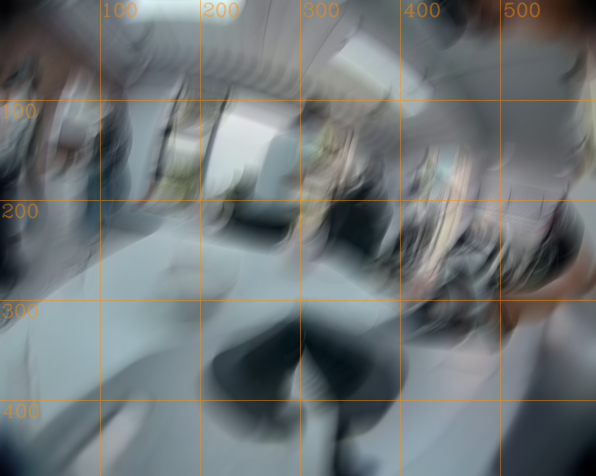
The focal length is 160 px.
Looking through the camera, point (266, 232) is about 120 cm away.
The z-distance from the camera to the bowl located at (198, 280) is 19 cm.
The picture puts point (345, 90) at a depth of 194 cm.
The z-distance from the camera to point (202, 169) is 246 cm.
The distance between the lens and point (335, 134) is 300 cm.
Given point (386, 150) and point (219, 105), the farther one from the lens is point (386, 150).
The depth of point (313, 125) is 109 cm.
